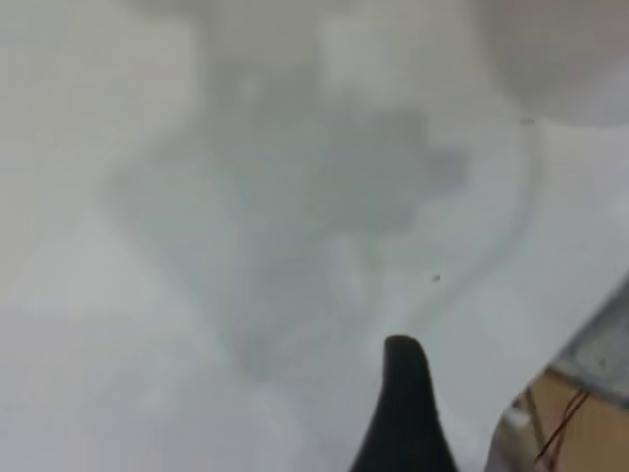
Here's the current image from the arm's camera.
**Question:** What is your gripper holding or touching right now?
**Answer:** Nothing that I can see.

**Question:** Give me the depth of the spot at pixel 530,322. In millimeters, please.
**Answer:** 322

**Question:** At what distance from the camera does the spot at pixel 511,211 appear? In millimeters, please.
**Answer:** 294

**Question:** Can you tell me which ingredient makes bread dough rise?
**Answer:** Yeast.

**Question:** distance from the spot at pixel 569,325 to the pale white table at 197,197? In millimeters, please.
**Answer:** 208

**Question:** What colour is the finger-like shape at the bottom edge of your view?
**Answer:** Black.

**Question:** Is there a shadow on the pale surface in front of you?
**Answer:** Yes, there is.

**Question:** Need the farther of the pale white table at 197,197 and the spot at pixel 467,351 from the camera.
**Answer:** spot at pixel 467,351

